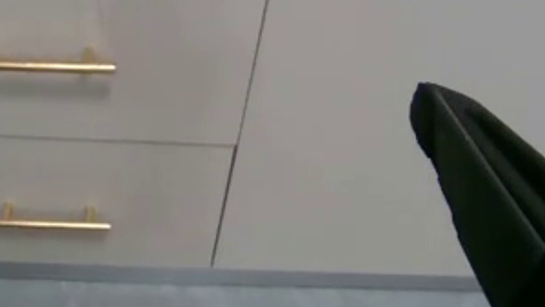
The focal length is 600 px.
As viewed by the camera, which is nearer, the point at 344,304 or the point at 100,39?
the point at 100,39

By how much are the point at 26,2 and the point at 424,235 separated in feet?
1.89

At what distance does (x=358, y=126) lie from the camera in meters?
0.67

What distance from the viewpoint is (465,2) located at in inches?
22.90

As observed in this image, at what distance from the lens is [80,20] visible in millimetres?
515

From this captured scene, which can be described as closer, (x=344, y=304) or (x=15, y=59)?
(x=15, y=59)

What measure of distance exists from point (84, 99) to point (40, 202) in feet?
0.56

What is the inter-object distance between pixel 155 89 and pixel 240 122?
0.333 ft

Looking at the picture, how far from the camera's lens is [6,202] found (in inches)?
26.14

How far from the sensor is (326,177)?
2.361 feet

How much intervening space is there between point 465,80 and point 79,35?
1.272ft

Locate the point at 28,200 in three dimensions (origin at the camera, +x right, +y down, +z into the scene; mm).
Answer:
(-285, 57, 666)

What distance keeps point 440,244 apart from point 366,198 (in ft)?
0.51

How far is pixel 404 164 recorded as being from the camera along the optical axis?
2.376ft

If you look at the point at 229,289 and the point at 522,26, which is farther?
the point at 229,289

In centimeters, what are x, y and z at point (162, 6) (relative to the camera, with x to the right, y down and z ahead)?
(-9.8, -13.2, 52.2)

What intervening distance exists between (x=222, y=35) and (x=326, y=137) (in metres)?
0.18

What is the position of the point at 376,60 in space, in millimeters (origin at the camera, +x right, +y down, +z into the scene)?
(98, -91, 609)

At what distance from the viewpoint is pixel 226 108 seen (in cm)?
62.0

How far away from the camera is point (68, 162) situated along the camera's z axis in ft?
2.09

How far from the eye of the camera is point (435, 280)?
0.91m
